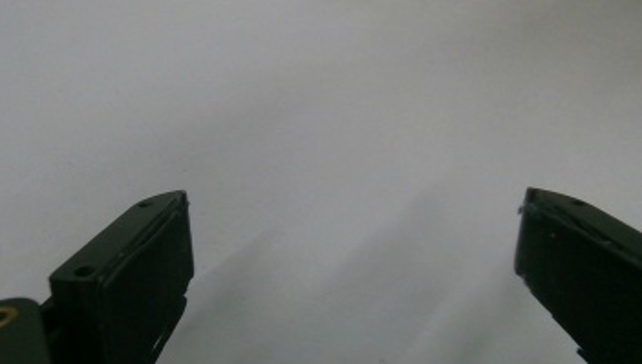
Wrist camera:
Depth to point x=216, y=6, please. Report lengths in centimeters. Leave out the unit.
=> 18.2
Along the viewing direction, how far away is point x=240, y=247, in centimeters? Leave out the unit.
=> 12.3
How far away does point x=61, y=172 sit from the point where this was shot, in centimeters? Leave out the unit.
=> 13.4
